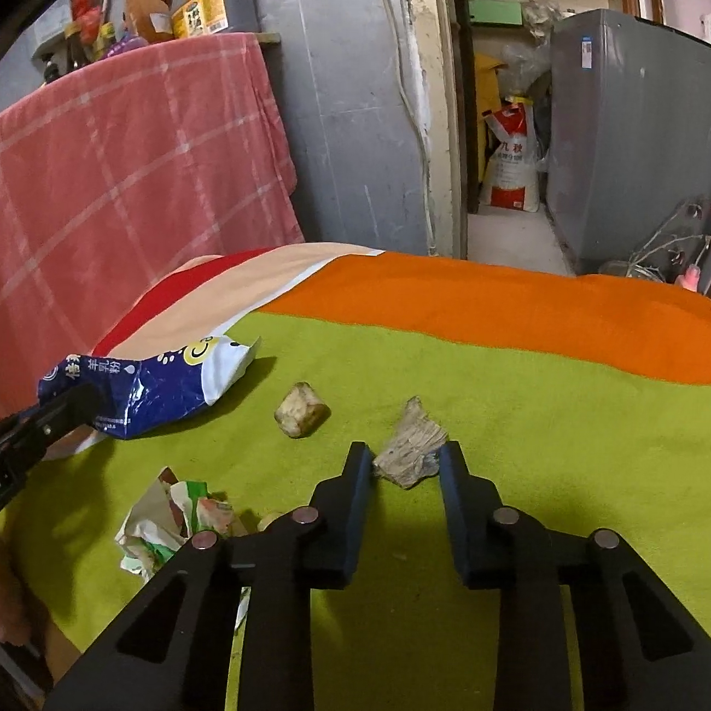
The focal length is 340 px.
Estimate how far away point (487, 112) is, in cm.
103.7
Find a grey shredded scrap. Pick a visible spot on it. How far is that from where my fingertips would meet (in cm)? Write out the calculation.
Where the fingertips would meet: at (402, 457), depth ≈ 12.9 cm
Grey shredded scrap: at (412, 449), depth ≈ 11.8 cm
Ahead = object depth − fingertip depth = 11.8 − 12.9 = -1.1 cm
Right of the fingertips ≈ 0.3 cm
Down from the fingertips ≈ -0.6 cm
Total distance = √(ahead² + right² + down²) = √((-1.1)² + 0.3² + (-0.6)²) = 1.3 cm
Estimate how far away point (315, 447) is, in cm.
12.8
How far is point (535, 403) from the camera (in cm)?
12.4
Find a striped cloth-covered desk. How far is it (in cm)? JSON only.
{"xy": [513, 350], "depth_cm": 14.1}
